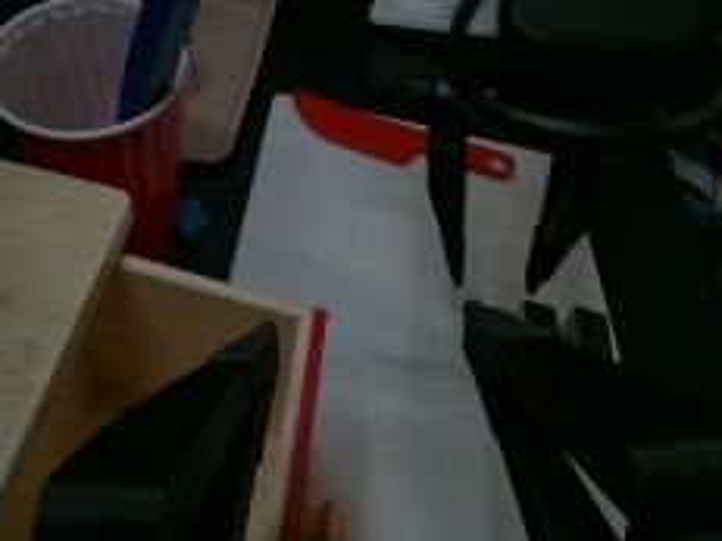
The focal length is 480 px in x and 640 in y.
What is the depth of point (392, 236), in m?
0.352
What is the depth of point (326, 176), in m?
0.375
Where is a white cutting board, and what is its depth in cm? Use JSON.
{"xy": [386, 386], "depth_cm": 28.9}
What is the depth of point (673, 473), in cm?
7.1
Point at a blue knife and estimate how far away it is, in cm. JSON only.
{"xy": [173, 10], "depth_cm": 19.8}
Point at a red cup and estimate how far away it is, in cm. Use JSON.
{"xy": [79, 104], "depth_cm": 28.8}
